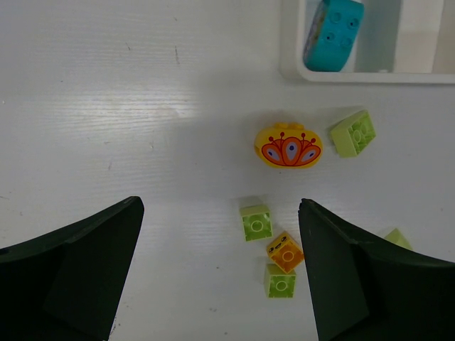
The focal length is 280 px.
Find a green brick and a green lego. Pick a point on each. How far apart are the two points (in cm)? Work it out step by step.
Green brick: pixel (257, 220), depth: about 29.8 cm
Green lego: pixel (354, 133), depth: about 27.9 cm
Difference in the image plane: about 13.2 cm
Depth difference = 29.8 - 27.9 = 1.9 cm
Total distance = sqrt(difference in the image plane^2 + depth difference^2) = sqrt(13.2^2 + 1.9^2) = 13.3 cm
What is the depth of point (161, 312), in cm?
33.8
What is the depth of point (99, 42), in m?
0.26
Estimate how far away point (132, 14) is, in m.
0.26
